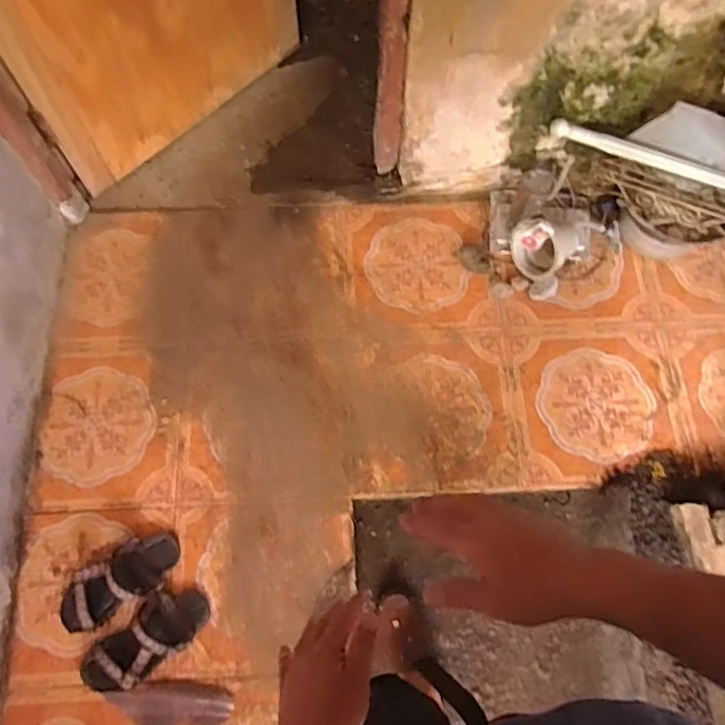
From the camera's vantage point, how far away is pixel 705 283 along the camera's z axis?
1.610 meters

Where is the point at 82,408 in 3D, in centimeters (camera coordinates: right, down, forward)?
(-66.7, 11.0, 143.3)

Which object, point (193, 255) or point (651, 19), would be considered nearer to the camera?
point (651, 19)

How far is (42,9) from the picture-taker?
4.130 feet

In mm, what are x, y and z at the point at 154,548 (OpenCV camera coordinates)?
(-455, 407, 1313)

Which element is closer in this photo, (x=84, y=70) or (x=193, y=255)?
(x=84, y=70)

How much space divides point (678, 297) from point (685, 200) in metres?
0.273

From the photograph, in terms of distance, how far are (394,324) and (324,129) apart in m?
0.696

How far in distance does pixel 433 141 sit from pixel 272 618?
1.167 meters

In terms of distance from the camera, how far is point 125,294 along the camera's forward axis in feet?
5.137

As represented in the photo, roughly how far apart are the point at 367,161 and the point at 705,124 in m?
0.865

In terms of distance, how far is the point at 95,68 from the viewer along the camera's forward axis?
144.8 cm

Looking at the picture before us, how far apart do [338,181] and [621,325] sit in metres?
0.875

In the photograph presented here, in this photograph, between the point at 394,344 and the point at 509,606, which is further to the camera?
the point at 394,344

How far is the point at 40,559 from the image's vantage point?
51.82 inches

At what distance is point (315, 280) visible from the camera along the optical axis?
5.201 feet

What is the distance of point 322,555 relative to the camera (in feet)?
4.342

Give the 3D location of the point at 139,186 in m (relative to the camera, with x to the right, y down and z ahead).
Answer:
(-0.641, -0.505, 1.725)

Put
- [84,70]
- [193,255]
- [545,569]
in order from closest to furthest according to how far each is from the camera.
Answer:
[545,569], [84,70], [193,255]

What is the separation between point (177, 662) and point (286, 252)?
1.000 metres

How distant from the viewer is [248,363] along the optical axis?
1.509 meters

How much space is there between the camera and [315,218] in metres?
1.652

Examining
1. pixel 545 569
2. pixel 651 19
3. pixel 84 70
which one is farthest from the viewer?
pixel 84 70
